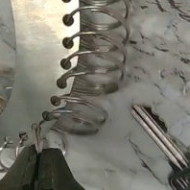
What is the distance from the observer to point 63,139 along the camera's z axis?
0.544 ft

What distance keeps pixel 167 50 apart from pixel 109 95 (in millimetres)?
29

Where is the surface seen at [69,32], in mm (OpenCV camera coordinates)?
(-9, -23, 137)

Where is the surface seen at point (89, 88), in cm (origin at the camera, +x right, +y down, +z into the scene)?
(-0.2, -0.2, 15.0)

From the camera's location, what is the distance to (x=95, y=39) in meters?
0.141

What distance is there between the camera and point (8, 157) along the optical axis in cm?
18.0

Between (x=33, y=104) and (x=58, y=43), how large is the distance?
0.028 meters

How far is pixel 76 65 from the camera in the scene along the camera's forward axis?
14.3cm

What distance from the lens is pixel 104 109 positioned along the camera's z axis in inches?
6.07

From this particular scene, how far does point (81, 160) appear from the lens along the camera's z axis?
0.553 ft

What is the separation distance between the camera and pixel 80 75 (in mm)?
144

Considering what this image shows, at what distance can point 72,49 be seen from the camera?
140 mm

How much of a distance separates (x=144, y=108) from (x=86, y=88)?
0.93 inches

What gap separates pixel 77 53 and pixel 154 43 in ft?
0.092

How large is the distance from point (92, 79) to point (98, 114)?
0.052 ft

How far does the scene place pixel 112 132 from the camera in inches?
6.22

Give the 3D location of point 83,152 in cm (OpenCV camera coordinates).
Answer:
(-0.6, 2.6, 16.6)
